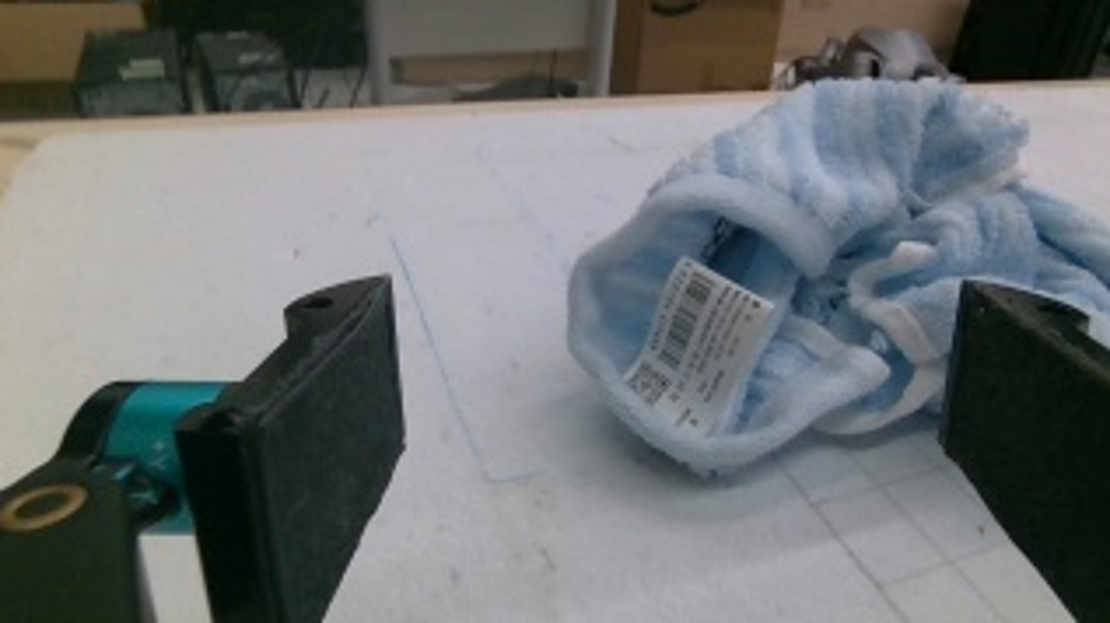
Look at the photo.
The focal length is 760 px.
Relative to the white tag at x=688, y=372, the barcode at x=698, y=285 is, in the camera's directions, 0.1 inches right, 0.8 inches up and 0.1 inches back.
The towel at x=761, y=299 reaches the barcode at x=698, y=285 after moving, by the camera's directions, 0.5 inches left, 0.1 inches up and 0.2 inches forward.
